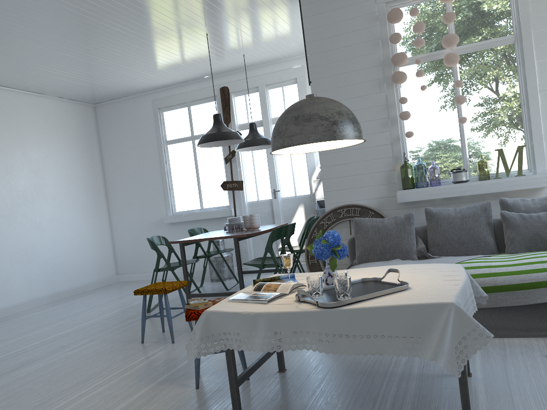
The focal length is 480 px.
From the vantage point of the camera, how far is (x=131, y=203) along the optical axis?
958 cm

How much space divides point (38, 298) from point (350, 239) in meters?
5.70

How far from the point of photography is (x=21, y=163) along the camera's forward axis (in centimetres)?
800

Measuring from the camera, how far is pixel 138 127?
9419 mm

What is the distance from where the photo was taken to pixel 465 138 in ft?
16.9

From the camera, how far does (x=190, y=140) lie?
9.08 metres

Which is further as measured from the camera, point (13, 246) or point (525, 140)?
point (13, 246)

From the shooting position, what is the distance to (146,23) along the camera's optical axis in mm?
5997

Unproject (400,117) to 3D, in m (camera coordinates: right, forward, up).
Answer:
(1.38, 5.19, 0.95)

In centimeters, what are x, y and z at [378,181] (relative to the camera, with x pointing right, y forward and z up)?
(120, 545, 27)

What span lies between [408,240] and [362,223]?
51cm

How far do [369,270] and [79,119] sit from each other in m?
7.75

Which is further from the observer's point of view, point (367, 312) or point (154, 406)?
point (154, 406)

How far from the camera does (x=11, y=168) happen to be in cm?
780

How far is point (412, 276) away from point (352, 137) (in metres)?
0.96

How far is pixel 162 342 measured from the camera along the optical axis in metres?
4.78

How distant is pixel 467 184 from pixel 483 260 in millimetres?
1079

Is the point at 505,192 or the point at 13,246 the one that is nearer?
the point at 505,192

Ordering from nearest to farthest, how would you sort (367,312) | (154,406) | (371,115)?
1. (367,312)
2. (154,406)
3. (371,115)

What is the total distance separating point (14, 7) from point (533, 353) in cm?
586

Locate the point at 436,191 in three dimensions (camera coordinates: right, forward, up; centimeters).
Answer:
(173, 507, 15)

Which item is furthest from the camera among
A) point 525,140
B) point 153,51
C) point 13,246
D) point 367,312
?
point 13,246

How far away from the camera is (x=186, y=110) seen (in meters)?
9.08
